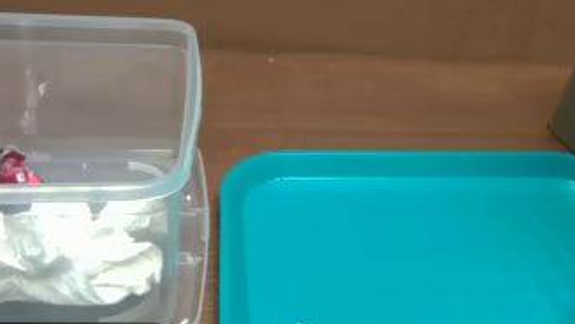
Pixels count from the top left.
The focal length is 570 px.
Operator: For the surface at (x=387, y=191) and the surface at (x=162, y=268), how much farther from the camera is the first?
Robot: 120 mm
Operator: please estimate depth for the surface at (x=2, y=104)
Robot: 388 mm
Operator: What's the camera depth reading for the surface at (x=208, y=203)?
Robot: 388 mm
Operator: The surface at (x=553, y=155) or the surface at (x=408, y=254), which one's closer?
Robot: The surface at (x=408, y=254)
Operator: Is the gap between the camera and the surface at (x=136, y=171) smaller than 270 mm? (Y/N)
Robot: N
